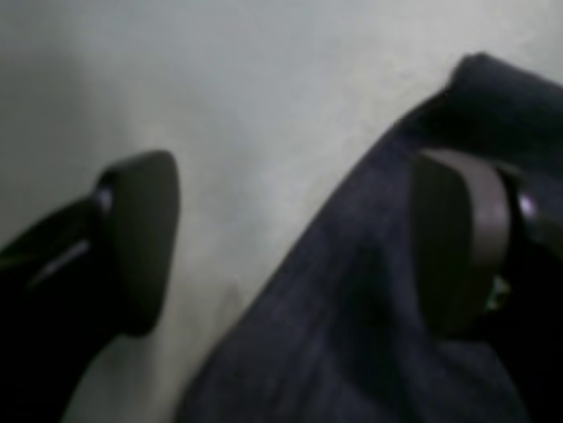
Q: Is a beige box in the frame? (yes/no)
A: no
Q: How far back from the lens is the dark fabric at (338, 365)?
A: about 130 millimeters
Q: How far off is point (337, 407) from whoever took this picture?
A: about 124 millimeters
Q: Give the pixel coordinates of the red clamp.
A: not found
